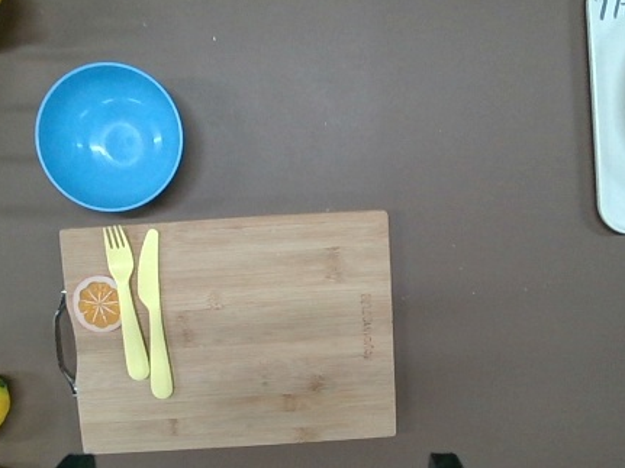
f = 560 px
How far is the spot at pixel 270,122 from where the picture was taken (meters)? 0.566 m
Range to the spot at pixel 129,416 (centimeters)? 57.2 cm
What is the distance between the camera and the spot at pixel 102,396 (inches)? 22.4 in
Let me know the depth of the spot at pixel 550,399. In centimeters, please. 59.9 cm
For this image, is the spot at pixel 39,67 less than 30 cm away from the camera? no
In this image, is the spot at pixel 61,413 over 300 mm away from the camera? yes
